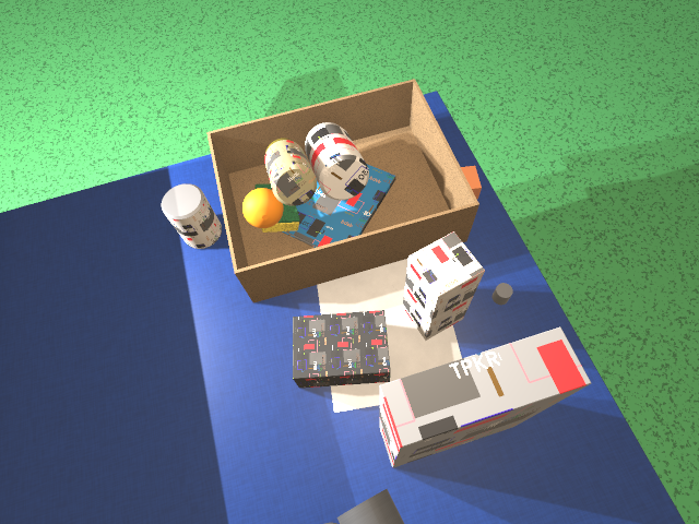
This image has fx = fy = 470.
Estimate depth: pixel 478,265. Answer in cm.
Approximately 62.2 centimeters.
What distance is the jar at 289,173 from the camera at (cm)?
Around 73.5 centimeters.
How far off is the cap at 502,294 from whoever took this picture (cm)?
It's roughly 76.8 centimeters from the lens.
